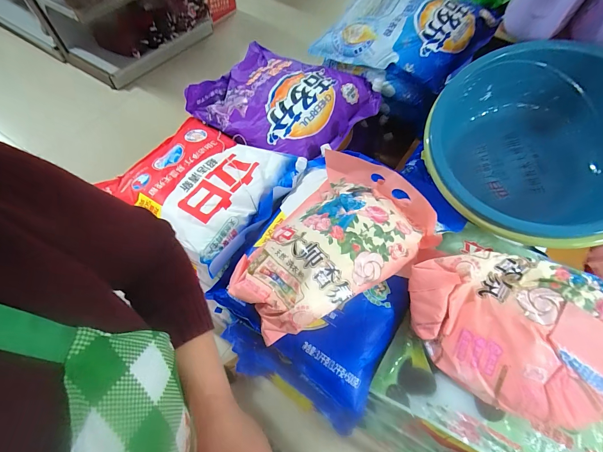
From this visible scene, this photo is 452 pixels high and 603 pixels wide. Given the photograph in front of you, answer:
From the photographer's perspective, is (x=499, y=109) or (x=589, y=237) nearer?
(x=589, y=237)

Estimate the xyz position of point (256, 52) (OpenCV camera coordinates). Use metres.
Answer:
(-0.142, -0.551, 0.944)

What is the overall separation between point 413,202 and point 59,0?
204.0 cm

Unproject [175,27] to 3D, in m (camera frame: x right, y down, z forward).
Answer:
(-0.876, -1.385, 2.071)

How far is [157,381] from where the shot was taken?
0.214m

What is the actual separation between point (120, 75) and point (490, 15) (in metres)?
2.040

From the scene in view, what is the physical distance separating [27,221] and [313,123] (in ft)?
2.195

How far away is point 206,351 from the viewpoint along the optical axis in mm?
340

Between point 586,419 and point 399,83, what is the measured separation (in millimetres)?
751

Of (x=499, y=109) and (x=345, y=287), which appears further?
(x=499, y=109)

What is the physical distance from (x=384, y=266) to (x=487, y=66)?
46.3cm

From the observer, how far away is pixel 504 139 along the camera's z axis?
67.4 cm

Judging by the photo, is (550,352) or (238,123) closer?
(550,352)

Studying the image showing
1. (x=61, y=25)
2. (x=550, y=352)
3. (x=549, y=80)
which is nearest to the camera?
(x=550, y=352)

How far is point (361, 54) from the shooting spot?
0.806 metres

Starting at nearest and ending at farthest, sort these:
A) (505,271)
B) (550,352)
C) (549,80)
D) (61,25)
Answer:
(550,352) < (505,271) < (549,80) < (61,25)

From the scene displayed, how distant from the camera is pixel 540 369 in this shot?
1.255ft

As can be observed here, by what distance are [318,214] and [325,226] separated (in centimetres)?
3.9

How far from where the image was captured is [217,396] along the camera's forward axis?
0.324 m

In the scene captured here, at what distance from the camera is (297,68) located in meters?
0.867

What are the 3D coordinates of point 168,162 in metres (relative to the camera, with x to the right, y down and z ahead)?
(-0.330, -0.159, 0.740)

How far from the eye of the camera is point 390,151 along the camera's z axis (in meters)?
1.032

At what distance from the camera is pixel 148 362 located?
0.697 feet
